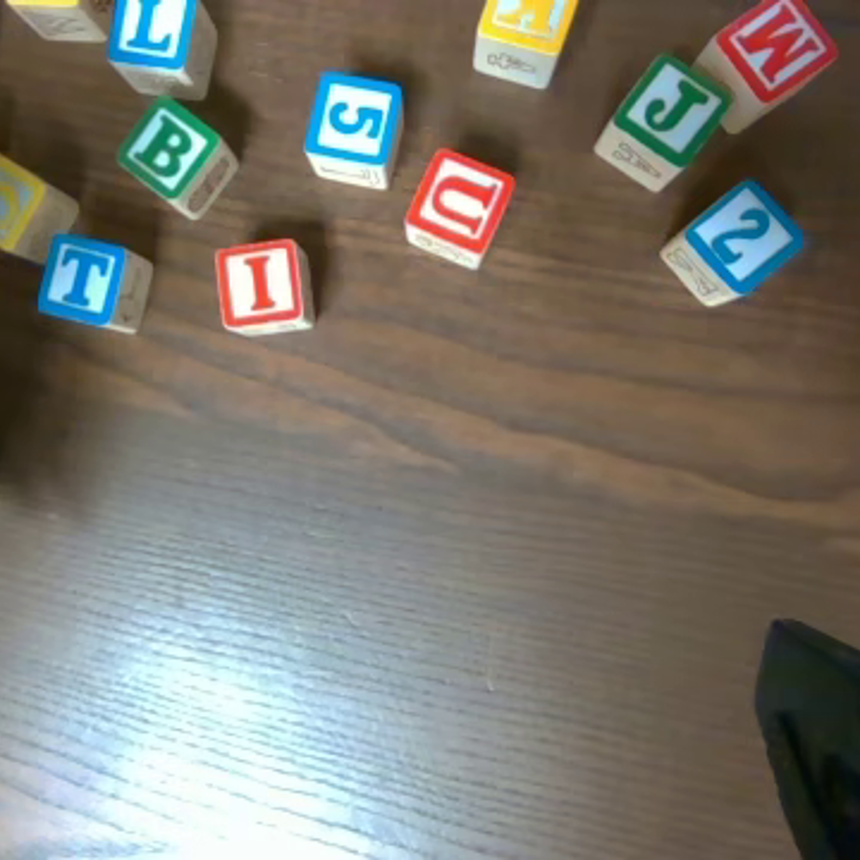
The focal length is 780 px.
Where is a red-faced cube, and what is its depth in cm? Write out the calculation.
Position in the image: (464, 189)
Endpoints: (439, 253), (477, 163)
Size in the image = sqrt((477 - 439)^2 + (253 - 163)^2) = 98 px
Physical size: about 3.3 cm
Distance from the camera = focal length * physical size / size in the image = 780 * 3.3 / 98 = 26.3 cm
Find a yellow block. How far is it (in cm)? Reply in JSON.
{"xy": [1, 194], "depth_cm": 29.2}
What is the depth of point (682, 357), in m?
0.292
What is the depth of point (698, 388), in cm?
29.2
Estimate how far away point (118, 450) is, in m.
0.320
